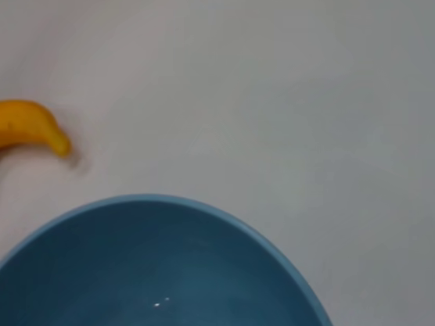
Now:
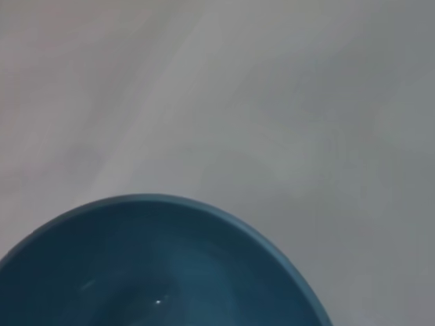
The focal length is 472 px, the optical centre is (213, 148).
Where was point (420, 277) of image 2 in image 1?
[361, 250]
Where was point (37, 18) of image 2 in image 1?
[27, 7]
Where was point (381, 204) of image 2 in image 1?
[332, 185]
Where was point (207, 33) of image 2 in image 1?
[187, 28]
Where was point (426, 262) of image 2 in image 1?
[368, 237]
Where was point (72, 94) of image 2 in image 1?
[55, 78]
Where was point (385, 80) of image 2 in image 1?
[344, 78]
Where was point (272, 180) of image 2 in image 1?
[236, 161]
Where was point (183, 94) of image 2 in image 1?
[160, 82]
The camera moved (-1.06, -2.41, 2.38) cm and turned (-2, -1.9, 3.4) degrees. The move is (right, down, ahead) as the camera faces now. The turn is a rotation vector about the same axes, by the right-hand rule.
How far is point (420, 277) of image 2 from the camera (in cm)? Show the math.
Same point in image 1: (361, 250)
Lens distortion: small
Without the rotation = (361, 250) rotated by (2, 1.9, -3.4) degrees = (383, 224)
Parallax in y = 224 - 277 = -53 px
Pixels from centre = 224 - 148 = 76 px
Depth = (focal length * move down - pixels from centre * move ahead) / parallax = (472 * (-2.41) - 76 * 2.38) / (-53) = (-1137.52 - 180.88) / (-53) = -1318.4 / (-53) = 24.9 cm
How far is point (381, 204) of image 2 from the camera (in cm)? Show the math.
Same point in image 1: (332, 185)
Lens distortion: small
Without the rotation = (332, 185) rotated by (2, 1.9, -3.4) degrees = (350, 161)
Parallax in y = 161 - 204 = -43 px
Pixels from centre = 161 - 148 = 13 px
Depth = (focal length * move down - pixels from centre * move ahead) / parallax = (472 * (-2.41) - 13 * 2.38) / (-43) = (-1137.52 - 30.94) / (-43) = -1168.46 / (-43) = 27.2 cm
